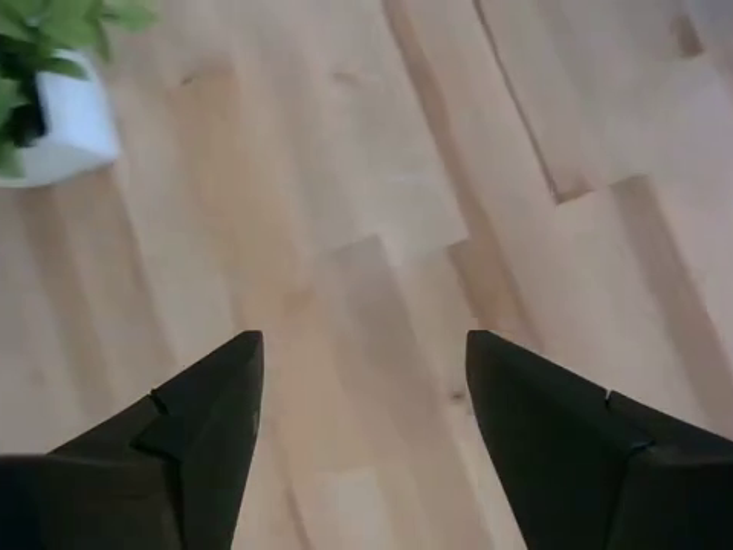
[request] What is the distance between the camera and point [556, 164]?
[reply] approx. 253 mm
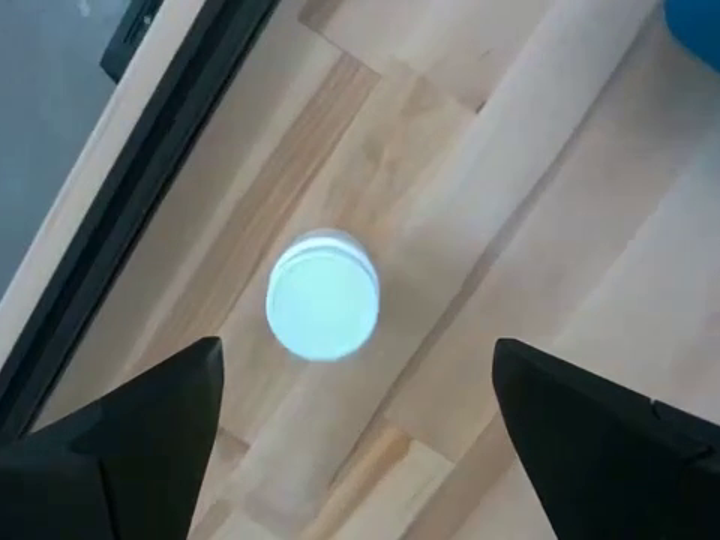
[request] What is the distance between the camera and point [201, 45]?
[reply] approx. 194 mm
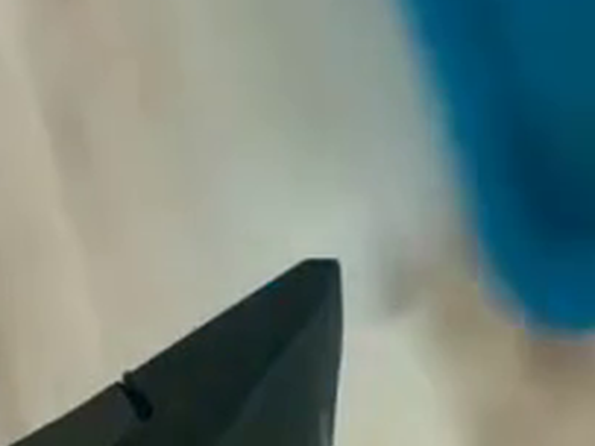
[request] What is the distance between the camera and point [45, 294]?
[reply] approx. 296 mm
